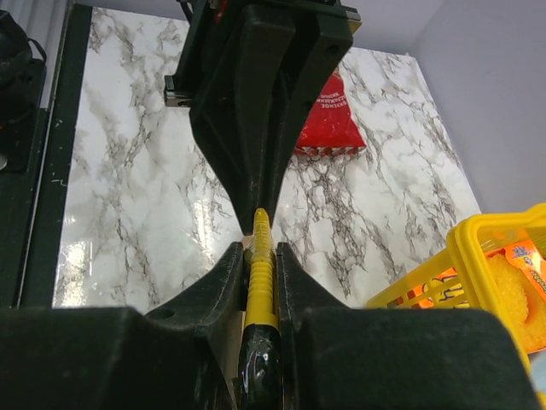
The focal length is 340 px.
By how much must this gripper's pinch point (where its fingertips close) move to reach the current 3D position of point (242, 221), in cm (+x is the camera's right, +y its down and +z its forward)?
(-1.4, -1.1, 5.5)

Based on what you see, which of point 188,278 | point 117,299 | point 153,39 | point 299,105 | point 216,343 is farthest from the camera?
point 153,39

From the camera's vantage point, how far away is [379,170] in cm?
61.6

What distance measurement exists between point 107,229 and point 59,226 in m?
0.058

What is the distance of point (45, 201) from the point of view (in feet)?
1.421

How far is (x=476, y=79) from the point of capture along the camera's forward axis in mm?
660

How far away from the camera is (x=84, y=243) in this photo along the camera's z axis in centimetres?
42.2

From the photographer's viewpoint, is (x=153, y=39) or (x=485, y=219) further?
(x=153, y=39)

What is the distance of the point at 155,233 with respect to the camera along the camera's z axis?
1.483 ft

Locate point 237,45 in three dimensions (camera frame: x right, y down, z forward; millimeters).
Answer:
(-17, -72, 149)

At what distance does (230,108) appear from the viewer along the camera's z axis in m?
0.191

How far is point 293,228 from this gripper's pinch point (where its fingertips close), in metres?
0.366

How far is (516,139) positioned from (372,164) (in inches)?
9.92

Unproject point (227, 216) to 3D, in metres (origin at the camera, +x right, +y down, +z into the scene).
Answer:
(-0.070, 0.014, 0.492)

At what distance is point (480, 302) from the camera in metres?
0.264

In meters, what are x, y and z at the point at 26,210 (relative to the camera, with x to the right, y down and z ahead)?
(-0.316, 0.005, 0.421)

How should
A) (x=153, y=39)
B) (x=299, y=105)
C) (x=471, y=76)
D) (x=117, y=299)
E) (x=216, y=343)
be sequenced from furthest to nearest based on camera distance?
(x=471, y=76) > (x=153, y=39) > (x=117, y=299) > (x=299, y=105) > (x=216, y=343)

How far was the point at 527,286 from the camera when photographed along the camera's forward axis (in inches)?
13.23

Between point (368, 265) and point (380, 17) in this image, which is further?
point (380, 17)

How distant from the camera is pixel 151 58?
0.584 metres

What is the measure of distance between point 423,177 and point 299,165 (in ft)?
0.831

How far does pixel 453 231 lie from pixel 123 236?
0.386 metres

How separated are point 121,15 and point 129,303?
0.523 metres

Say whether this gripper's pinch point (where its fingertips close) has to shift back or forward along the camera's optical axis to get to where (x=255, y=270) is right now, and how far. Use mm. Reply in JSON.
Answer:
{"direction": "back", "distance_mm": 33}

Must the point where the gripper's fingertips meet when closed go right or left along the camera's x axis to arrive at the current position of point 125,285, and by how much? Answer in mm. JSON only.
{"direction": "left", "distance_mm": 179}

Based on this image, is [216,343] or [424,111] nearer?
[216,343]

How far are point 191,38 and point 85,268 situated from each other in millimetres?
346
